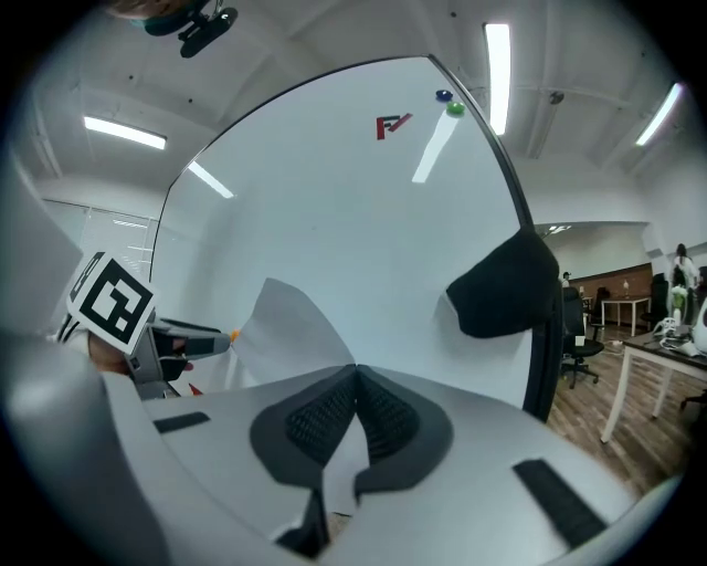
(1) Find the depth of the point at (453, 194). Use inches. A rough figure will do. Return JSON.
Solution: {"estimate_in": 7}
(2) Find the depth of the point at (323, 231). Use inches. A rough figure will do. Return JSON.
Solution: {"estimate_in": 8}
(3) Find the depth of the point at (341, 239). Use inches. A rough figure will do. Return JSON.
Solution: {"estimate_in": 8}
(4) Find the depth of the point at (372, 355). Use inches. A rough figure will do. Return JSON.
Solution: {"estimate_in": 7}
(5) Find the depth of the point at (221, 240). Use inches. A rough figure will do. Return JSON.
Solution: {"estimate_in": 11}
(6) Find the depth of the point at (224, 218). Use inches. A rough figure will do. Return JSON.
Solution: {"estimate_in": 11}
